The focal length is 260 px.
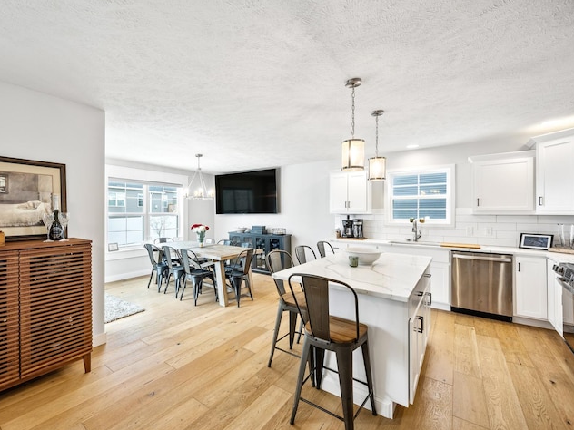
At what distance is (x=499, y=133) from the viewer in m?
3.50

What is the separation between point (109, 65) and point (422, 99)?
8.63ft

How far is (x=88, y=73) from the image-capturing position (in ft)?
6.57

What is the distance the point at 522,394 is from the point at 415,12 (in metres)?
2.81

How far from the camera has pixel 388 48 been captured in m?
1.68

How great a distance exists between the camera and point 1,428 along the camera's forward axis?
171 cm

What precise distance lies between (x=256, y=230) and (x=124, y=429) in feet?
15.3

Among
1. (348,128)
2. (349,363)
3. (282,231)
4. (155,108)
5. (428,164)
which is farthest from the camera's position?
(282,231)

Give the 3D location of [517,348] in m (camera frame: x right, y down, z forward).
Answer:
(2.41, 1.40, 2.71)

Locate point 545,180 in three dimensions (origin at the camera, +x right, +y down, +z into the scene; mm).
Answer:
(3215, -434, 3229)

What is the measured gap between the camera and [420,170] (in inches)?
171

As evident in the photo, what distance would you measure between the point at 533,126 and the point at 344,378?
377 cm

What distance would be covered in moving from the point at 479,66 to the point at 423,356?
249cm

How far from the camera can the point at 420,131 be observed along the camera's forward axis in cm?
343

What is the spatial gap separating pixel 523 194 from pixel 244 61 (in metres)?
3.88

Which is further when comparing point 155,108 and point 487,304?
point 487,304

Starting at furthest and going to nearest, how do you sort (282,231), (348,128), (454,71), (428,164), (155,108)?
(282,231) → (428,164) → (348,128) → (155,108) → (454,71)

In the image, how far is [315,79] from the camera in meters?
2.09

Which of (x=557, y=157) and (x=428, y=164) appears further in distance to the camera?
(x=428, y=164)

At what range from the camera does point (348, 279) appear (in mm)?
1913

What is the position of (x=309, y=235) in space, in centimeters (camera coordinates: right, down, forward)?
(49, 45, 569)

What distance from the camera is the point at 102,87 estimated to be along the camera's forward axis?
2.23 meters
